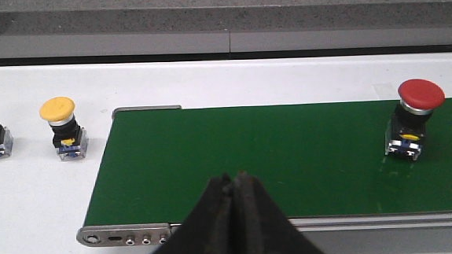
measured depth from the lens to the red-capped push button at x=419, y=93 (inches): 14
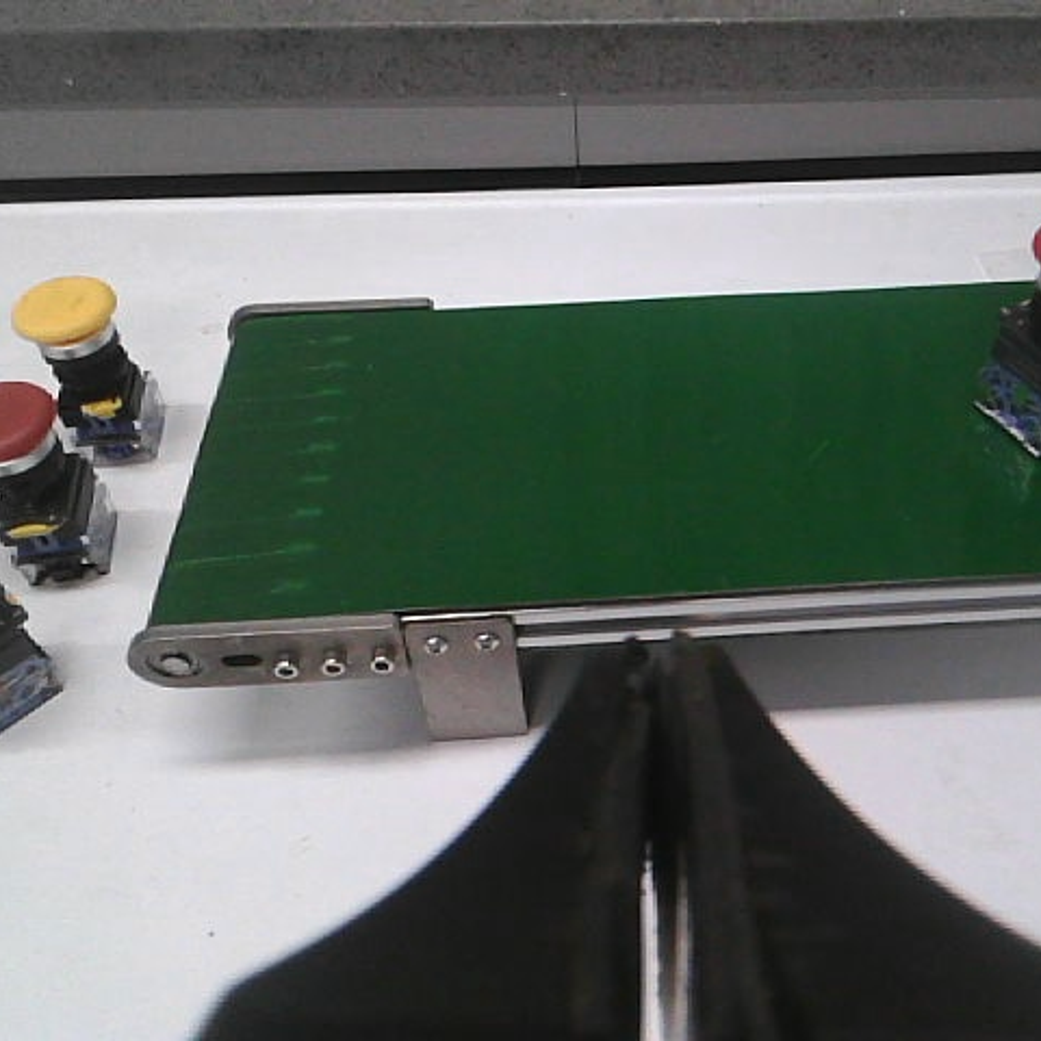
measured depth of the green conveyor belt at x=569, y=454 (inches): 15
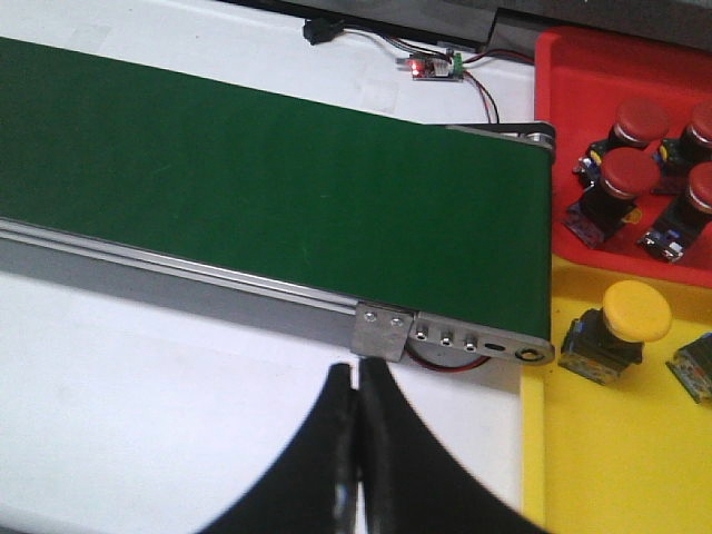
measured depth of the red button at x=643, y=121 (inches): 15
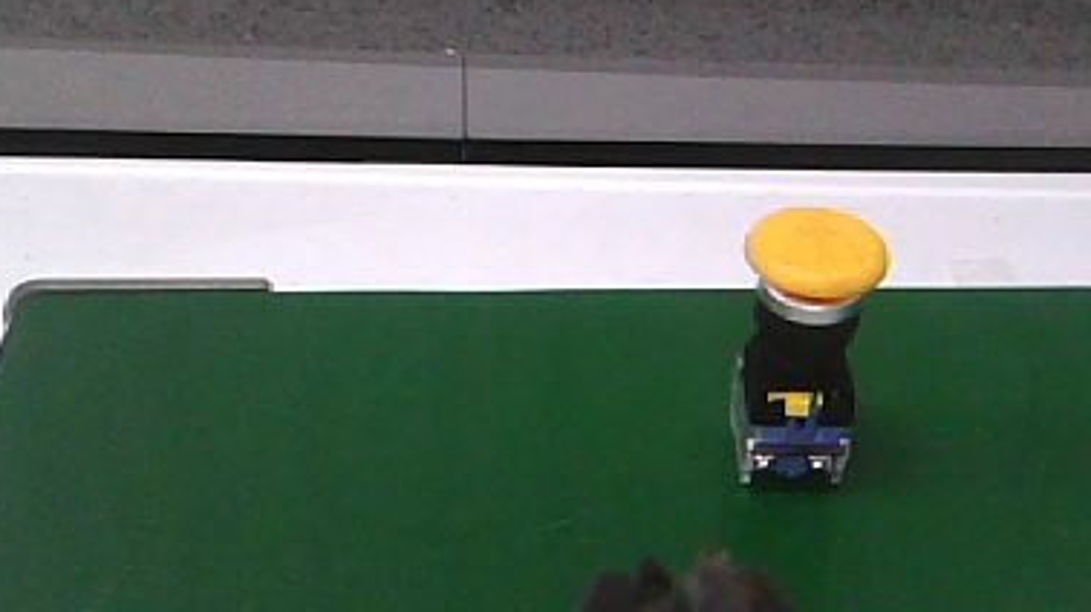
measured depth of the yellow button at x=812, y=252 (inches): 14
